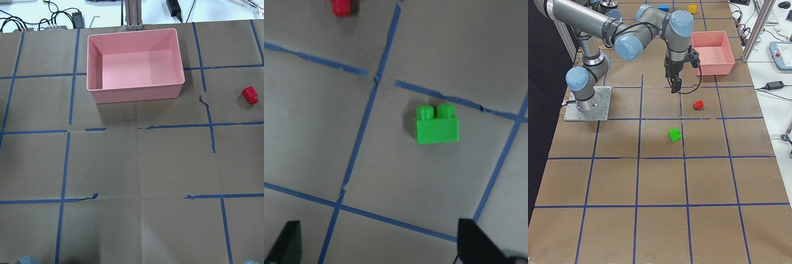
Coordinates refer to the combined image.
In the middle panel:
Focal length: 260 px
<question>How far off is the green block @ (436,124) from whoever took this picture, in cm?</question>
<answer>Around 39.6 centimeters</answer>
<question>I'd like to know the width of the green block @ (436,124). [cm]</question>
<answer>Around 6.5 centimeters</answer>
